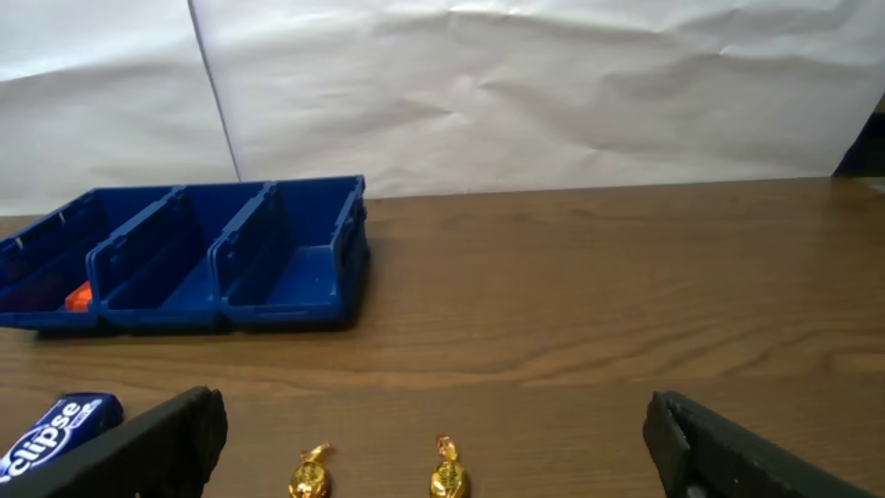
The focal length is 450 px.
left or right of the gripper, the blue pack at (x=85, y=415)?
left
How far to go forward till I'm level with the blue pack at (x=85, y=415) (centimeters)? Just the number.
12.5
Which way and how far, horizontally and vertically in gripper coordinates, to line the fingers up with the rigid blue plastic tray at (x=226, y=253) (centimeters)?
left: 17.7 and down: 9.8
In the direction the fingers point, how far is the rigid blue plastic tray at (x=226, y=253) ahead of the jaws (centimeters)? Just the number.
24.3
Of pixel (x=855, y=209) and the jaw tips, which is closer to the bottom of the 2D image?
the jaw tips
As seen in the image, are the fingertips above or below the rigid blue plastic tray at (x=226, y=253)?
below
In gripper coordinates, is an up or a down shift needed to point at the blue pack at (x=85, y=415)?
down
